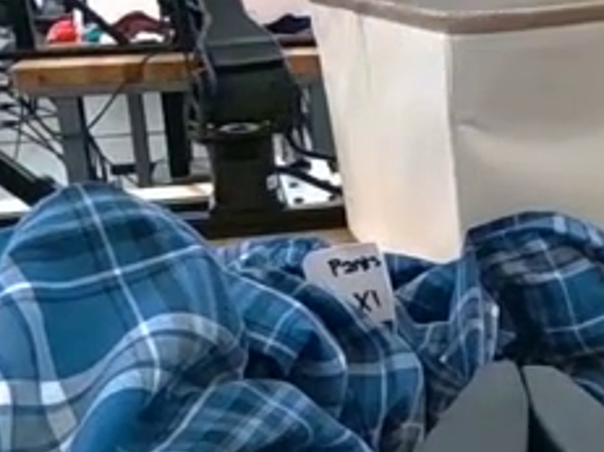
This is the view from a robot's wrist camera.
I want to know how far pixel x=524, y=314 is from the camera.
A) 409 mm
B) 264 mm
A
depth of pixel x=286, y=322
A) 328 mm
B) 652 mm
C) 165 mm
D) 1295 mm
A
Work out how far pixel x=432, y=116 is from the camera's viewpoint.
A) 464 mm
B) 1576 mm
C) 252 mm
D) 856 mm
A
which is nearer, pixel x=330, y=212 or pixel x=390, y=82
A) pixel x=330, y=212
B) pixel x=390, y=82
B
